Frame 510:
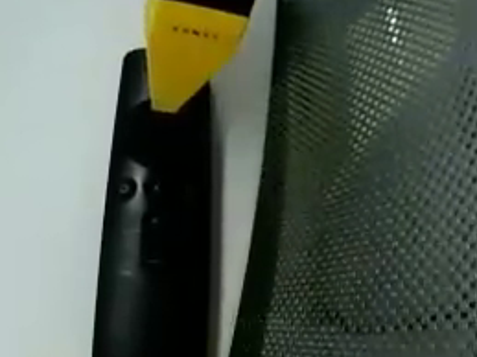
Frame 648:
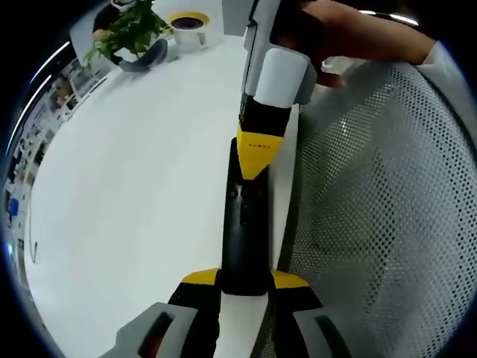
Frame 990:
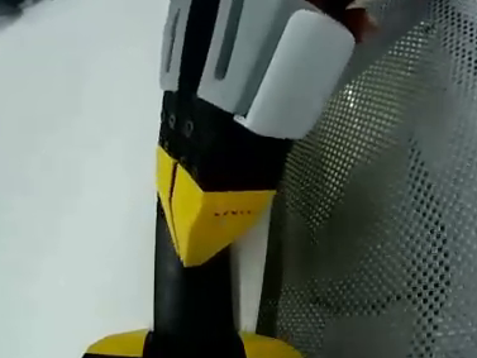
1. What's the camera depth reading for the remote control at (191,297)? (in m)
0.105 m
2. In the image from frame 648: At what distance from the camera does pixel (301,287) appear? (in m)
0.076 m
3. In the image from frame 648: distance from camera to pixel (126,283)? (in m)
0.113 m
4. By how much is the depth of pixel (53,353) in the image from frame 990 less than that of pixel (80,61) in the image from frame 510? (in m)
0.071 m
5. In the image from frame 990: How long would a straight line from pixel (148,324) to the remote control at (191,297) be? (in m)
0.037 m
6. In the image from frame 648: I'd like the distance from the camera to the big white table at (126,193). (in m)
0.155 m
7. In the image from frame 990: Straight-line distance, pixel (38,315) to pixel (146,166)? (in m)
0.116 m
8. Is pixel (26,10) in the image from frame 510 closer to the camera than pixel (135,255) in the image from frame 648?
no
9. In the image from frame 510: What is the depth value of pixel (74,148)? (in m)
0.150 m
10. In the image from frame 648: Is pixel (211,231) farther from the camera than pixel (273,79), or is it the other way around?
pixel (211,231)
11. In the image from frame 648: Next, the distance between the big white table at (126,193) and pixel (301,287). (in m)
0.203 m
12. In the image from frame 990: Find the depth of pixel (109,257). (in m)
0.131 m
